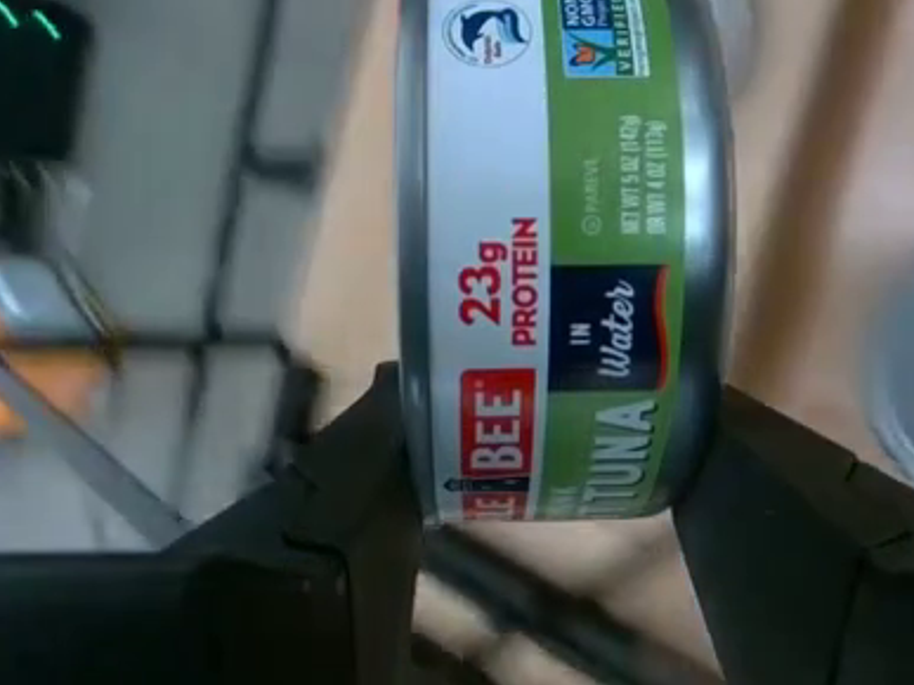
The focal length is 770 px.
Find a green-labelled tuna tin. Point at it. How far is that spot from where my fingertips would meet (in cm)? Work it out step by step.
Where the fingertips would meet: at (540, 406), depth ≈ 11.0 cm
Green-labelled tuna tin: at (570, 220), depth ≈ 7.2 cm
Forward = object depth - fingertip depth = 7.2 - 11.0 = -3.8 cm
Right of the fingertips ≈ -0.1 cm
Down from the fingertips ≈ -2.4 cm
Distance = √(forward² + right² + down²) = √((-3.8)² + (-0.1)² + (-2.4)²) = 4.5 cm
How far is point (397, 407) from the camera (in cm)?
8.9
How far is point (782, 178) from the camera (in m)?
0.237
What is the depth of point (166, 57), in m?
2.063
